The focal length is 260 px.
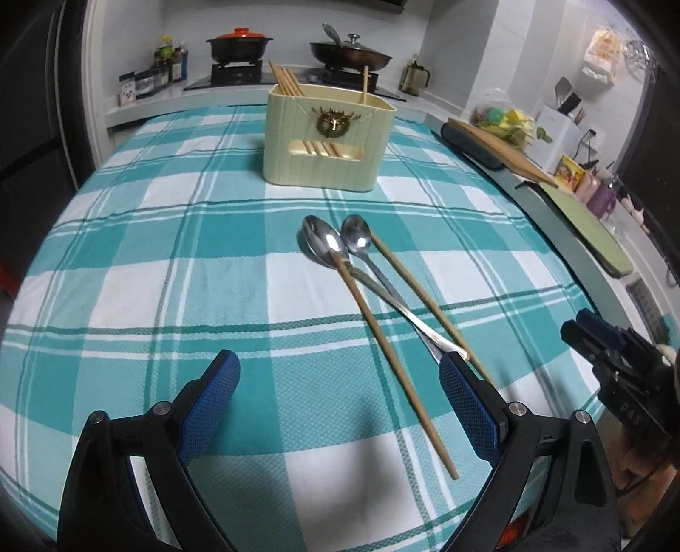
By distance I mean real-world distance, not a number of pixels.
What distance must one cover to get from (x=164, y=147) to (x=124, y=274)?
33.7cm

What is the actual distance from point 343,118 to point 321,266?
0.587 feet

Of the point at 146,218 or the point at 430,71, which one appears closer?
the point at 146,218

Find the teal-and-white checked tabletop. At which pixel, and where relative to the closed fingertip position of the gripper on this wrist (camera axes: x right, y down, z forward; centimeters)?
[170, 263], offset (-16.1, -5.2, 8.5)

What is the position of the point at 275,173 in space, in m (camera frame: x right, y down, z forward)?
(-0.082, -0.142, 0.317)

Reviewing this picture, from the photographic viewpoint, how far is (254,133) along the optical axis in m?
0.45

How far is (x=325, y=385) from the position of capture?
0.572 ft

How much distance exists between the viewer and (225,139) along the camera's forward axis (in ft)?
1.35

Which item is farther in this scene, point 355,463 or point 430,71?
point 430,71

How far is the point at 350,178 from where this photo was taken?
33.5 cm

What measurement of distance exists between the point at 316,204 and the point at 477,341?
239 millimetres

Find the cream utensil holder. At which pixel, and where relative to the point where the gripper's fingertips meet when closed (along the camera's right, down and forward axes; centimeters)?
(325, 140), offset (-1.5, -20.5, 15.6)

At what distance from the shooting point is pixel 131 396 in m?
0.13

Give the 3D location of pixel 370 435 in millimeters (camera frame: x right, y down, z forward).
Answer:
(22, 104, 154)

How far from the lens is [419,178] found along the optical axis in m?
0.42

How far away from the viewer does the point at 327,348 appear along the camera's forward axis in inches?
7.62

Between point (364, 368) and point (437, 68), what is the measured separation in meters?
1.32

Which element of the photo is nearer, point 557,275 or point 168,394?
point 168,394

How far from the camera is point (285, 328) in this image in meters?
0.20
